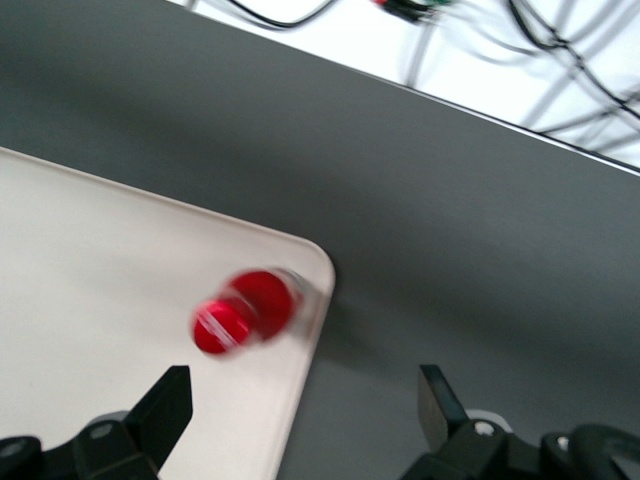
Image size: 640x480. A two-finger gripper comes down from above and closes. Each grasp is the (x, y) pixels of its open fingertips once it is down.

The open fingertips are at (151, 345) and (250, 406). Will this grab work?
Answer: No

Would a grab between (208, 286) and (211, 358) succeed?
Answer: Yes

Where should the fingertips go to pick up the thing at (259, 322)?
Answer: [[247, 259], [251, 376]]

